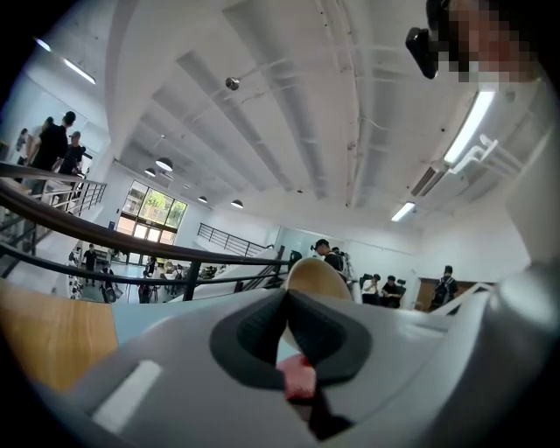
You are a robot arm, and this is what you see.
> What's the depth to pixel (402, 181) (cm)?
Approximately 254.4 centimeters.
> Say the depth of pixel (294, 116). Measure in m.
Approximately 2.313 meters.
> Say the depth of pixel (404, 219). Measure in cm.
Approximately 369.4 centimeters.
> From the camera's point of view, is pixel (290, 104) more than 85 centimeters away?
Yes.
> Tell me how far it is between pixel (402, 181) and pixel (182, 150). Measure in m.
Approximately 7.110 meters.
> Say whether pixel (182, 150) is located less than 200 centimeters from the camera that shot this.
No.
